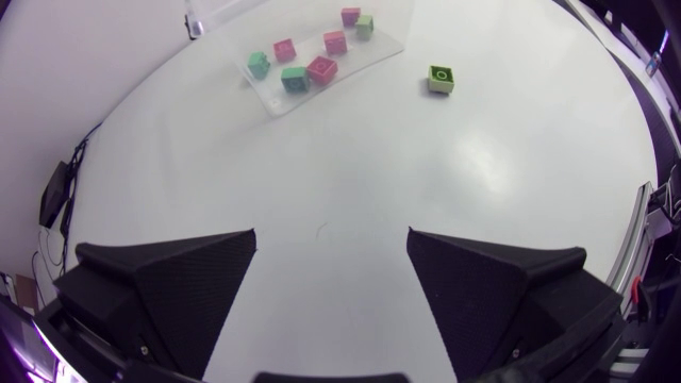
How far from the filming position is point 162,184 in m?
0.31

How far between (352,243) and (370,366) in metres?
0.13

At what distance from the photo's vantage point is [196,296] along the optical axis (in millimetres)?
59

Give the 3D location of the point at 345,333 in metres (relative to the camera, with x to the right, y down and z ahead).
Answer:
(0.014, 0.155, 0.197)

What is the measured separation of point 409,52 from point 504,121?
0.577 ft

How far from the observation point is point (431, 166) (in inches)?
9.84

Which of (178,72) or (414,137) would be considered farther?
(178,72)

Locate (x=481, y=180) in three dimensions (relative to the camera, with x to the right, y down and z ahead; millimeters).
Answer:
(169, 8, 233)

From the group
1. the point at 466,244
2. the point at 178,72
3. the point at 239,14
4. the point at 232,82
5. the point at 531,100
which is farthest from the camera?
the point at 178,72

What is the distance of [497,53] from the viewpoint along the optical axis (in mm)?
303

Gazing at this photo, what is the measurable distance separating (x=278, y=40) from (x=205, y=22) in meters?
0.08

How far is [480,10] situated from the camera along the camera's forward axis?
1.186 feet

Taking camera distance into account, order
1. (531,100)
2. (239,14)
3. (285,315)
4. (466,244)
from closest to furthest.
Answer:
(466,244) → (239,14) → (285,315) → (531,100)

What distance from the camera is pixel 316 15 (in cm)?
20.1

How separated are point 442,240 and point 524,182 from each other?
9.46 inches

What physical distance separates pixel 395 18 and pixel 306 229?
0.28 meters

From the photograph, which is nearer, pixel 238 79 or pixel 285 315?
pixel 285 315

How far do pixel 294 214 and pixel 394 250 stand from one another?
111 mm

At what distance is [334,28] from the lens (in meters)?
0.23

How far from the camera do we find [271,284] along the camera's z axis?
228mm

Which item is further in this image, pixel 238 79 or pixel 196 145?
pixel 238 79

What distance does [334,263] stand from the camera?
0.23 m

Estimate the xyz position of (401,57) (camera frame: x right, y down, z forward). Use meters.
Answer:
(0.107, -0.174, 0.322)
